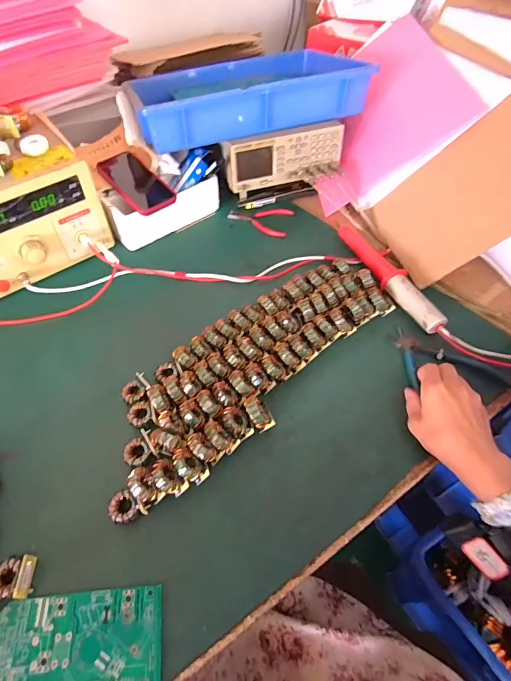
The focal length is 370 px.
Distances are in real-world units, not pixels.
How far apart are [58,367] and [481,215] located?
650mm

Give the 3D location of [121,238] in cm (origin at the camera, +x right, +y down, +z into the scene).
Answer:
(-25.3, -18.9, 66.0)

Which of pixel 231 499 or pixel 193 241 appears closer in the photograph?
pixel 231 499

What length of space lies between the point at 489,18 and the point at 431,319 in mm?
559

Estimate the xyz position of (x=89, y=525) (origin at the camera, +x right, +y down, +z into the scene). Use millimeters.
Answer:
(-187, 205, 394)

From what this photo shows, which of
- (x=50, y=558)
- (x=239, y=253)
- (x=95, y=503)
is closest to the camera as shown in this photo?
(x=50, y=558)

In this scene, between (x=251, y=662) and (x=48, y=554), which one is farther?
(x=251, y=662)

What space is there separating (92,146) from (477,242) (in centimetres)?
69.6

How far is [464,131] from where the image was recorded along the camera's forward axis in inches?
24.37

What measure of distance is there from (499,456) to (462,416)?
0.151 feet

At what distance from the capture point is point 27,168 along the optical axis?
526 millimetres

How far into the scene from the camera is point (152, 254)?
0.656 metres

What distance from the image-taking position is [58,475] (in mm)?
428

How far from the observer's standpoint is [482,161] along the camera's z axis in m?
0.601

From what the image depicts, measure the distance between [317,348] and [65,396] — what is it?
0.354 m

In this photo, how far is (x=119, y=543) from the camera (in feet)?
1.244

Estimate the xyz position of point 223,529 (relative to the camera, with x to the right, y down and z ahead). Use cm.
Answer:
(-3.7, 19.8, 38.9)

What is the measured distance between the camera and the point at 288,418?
1.541 ft

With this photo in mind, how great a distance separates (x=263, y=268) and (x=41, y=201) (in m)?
0.362

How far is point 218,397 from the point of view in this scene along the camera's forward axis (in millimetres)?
455

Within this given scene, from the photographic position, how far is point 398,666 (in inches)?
17.61

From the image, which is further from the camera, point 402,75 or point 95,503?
point 402,75

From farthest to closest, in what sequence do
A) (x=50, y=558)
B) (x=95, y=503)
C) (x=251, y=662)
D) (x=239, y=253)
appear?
(x=239, y=253) > (x=251, y=662) > (x=95, y=503) > (x=50, y=558)
